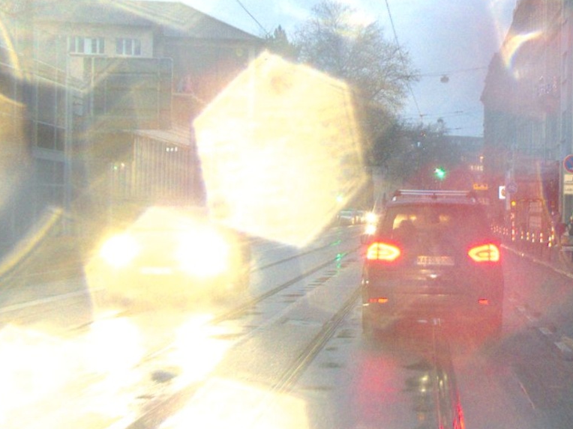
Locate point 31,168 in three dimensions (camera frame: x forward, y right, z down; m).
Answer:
(40.18, -8.01, -1.41)

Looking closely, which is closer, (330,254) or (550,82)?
(330,254)

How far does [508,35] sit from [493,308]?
4.97m

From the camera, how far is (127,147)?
47.4 m

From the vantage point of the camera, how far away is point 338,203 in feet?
48.5

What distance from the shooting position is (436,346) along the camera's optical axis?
14.7m

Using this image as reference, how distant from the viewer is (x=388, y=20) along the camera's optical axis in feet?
59.3

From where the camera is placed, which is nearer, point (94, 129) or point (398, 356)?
point (398, 356)

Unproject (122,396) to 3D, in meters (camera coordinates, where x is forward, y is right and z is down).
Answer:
(10.03, -1.30, 1.40)

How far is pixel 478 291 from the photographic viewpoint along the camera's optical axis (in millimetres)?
14558

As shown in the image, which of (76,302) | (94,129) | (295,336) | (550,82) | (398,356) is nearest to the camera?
(398,356)

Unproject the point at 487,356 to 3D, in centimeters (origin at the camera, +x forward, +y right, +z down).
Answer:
(1442, 240, 163)

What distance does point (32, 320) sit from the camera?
1692 centimetres

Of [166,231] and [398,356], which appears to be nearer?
[398,356]

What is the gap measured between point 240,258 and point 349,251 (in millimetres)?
6323

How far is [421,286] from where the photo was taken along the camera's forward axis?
48.1 feet

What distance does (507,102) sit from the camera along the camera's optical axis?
17919 millimetres

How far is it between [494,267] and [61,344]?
507 centimetres

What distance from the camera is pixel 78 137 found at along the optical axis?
4704cm

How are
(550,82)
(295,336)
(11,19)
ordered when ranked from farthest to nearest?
(11,19)
(550,82)
(295,336)

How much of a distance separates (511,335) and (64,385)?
5.93m

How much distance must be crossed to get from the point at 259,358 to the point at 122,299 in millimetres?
8089

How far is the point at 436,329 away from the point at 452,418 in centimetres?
106
